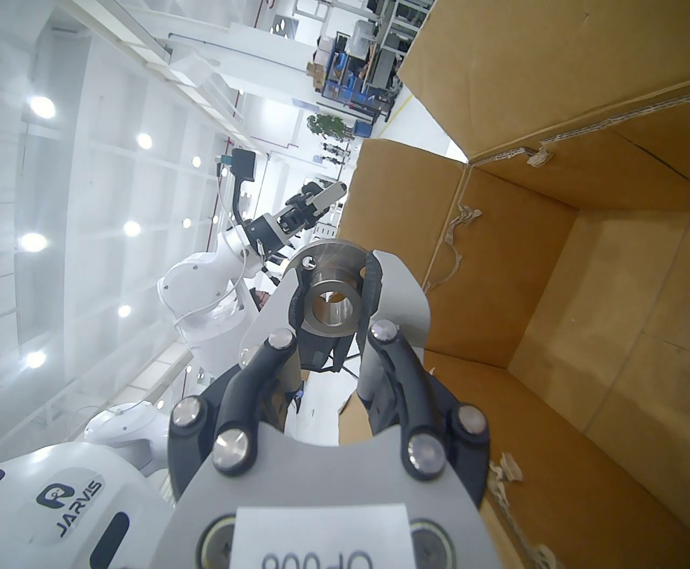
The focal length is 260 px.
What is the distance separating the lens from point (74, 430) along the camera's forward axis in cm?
368.1

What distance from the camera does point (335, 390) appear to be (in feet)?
10.852

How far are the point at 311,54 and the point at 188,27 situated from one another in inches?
82.15

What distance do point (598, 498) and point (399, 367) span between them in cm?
21.5

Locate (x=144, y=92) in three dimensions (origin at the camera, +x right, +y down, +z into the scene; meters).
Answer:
(-3.105, -2.921, 3.879)

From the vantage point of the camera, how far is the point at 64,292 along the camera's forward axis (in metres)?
3.352

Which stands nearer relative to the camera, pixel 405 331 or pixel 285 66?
pixel 405 331

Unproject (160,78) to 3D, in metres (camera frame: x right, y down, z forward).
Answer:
(-3.018, -3.347, 4.130)

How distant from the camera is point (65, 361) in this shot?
139.12 inches

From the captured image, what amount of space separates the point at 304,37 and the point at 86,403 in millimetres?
7742

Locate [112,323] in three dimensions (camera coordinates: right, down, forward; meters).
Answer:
(-3.941, 0.855, 4.339)

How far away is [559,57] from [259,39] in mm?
6298

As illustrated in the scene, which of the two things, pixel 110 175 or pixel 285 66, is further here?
pixel 285 66

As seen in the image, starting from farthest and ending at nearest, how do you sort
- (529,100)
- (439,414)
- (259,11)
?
1. (259,11)
2. (529,100)
3. (439,414)

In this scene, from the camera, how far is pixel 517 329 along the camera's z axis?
319mm

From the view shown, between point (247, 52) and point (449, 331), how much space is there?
20.546ft

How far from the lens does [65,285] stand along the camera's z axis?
10.976ft

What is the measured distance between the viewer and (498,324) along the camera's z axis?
0.315 meters

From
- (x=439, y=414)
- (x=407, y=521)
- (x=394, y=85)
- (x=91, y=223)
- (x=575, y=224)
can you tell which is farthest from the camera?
(x=394, y=85)

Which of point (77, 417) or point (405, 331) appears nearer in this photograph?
point (405, 331)

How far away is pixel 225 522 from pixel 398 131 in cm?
439.5

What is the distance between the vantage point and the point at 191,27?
3.838 m

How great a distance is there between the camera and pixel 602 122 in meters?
0.136
